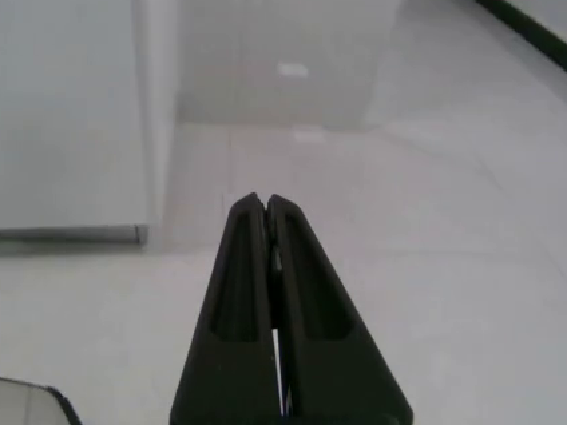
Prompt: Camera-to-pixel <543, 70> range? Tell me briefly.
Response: Approximately 1.780 m.

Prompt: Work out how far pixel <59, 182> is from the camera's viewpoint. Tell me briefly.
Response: Approximately 0.758 m.

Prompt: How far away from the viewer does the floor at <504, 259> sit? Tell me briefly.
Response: 1.060 m, roughly.

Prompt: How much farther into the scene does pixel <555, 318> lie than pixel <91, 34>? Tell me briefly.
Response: 0.373 m behind.

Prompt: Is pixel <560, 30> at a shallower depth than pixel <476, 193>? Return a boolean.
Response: False

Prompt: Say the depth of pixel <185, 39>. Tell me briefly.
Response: Roughly 1.222 m.

